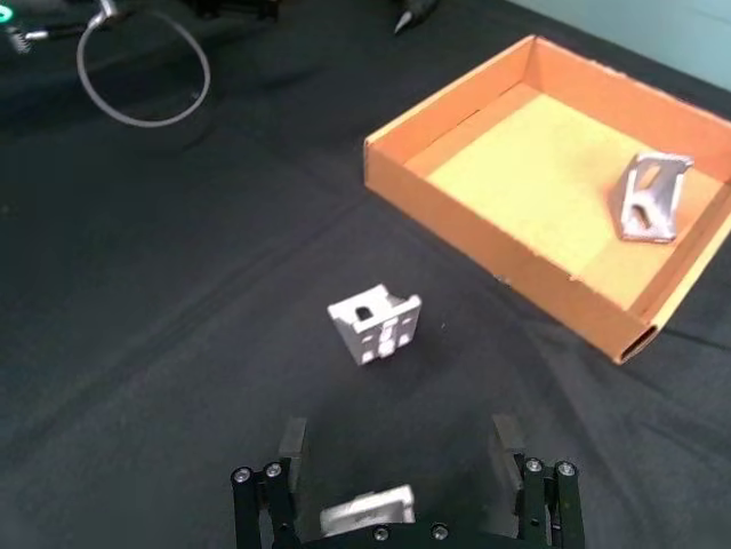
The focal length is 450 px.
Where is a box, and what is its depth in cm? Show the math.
Position in the image: (480, 246)
Endpoints: (449, 84), (706, 266)
Span in pixels = √((706 − 449)² + (266 − 84)²) = 315 px
Physical span ≈ 20.2 cm
Distance = focal length × physical span / span in pixels = 450 × 20.2 / 315 = 28.9 cm
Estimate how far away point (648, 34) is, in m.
0.66
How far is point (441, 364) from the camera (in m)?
0.24
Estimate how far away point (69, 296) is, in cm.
26.5
